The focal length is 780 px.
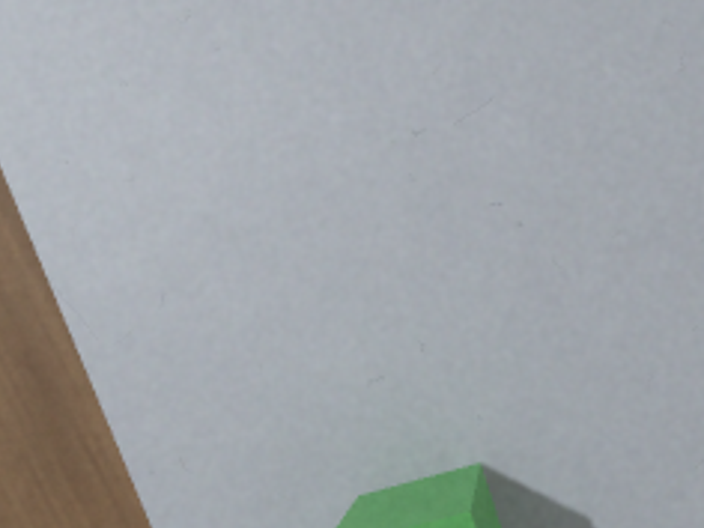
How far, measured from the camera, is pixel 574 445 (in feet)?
0.533

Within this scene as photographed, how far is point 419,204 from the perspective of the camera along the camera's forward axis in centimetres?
17.0

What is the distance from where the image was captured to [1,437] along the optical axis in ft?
0.631

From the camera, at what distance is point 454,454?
0.168 meters
